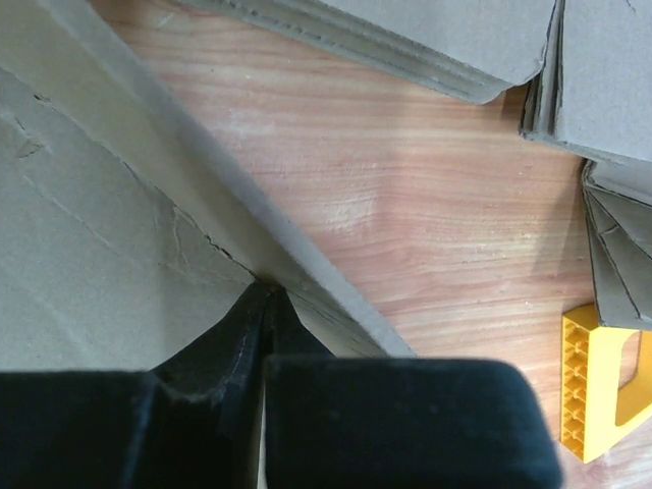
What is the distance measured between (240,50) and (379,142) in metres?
0.055

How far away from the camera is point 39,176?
11.3 cm

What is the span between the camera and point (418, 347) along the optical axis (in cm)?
19.3

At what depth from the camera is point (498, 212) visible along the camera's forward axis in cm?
18.3

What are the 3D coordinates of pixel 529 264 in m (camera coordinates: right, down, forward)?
(0.089, 0.009, 0.201)

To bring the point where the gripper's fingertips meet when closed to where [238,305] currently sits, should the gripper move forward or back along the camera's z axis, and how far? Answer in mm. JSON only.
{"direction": "back", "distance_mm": 30}

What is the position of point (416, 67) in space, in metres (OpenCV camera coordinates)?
(0.024, -0.047, 0.118)

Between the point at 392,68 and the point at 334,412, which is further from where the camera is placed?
the point at 392,68

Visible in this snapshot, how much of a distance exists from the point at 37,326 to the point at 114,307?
0.92 inches

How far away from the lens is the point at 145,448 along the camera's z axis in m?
0.036

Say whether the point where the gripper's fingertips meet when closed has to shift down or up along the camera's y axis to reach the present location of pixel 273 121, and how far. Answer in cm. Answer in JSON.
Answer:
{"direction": "up", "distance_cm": 5.5}

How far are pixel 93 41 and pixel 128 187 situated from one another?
40 mm

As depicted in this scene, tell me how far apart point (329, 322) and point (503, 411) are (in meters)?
0.125

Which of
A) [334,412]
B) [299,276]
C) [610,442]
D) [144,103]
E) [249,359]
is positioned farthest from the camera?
[610,442]

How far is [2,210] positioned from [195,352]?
75mm

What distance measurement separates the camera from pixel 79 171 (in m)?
0.117

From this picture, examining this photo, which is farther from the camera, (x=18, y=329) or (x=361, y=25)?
(x=18, y=329)

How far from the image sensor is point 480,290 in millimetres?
195

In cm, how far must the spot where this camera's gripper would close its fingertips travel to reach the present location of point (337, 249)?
3.1

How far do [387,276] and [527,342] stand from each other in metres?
0.094

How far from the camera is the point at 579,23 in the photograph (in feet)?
0.464

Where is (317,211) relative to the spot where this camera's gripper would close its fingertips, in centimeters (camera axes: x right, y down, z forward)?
(1.7, -2.8, 0.2)

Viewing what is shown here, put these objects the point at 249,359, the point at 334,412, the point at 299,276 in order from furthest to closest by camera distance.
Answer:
1. the point at 299,276
2. the point at 249,359
3. the point at 334,412

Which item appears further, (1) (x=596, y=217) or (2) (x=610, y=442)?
(2) (x=610, y=442)

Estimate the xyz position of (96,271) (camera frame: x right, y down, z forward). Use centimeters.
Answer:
(-7.1, 0.8, 12.8)

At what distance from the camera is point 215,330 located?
99 millimetres

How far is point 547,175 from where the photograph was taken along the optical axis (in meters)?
0.186
